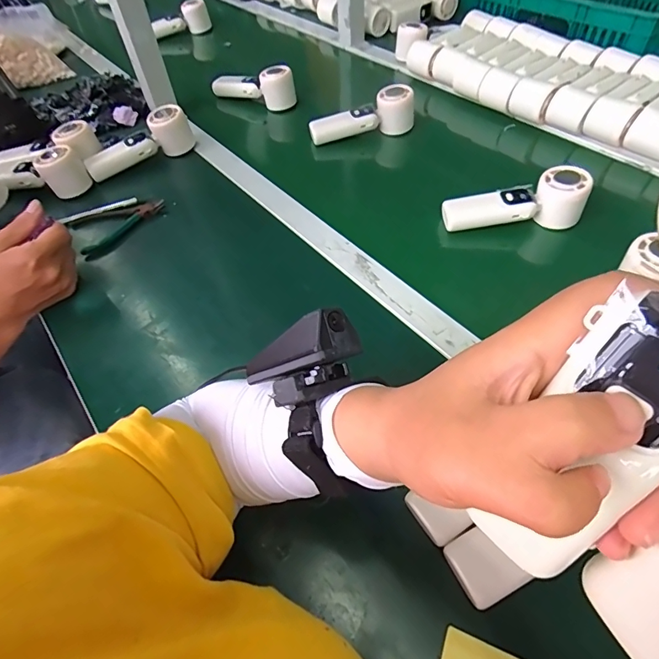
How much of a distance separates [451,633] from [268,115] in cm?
79.0

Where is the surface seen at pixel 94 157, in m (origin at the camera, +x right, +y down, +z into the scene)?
(-0.348, -0.256, 0.632)

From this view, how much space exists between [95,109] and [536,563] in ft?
2.93

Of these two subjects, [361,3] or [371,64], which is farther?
[371,64]

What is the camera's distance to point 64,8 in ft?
5.58

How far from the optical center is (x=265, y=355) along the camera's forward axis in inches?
9.61

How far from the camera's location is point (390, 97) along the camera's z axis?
2.160ft

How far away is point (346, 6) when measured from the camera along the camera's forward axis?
0.86m

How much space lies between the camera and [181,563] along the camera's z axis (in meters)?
0.22

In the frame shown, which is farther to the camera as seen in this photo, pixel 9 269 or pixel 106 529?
pixel 9 269

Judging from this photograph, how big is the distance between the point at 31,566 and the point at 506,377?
0.19 metres

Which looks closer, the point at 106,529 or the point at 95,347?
the point at 106,529

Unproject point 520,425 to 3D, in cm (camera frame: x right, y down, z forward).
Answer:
(5.5, 2.8, 12.4)

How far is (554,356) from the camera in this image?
146mm

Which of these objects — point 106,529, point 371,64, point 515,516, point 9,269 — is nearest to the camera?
point 515,516

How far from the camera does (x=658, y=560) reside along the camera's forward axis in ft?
0.46

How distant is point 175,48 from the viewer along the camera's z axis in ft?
3.33

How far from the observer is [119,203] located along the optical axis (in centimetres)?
59.5

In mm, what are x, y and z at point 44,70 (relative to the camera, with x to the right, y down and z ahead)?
(-572, -521, 857)

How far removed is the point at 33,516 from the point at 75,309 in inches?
14.83

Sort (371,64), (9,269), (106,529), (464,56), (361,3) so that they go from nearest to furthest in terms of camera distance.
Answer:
(106,529) → (9,269) → (464,56) → (361,3) → (371,64)

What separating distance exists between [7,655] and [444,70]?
2.869 feet

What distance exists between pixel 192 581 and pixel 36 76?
40.70 inches
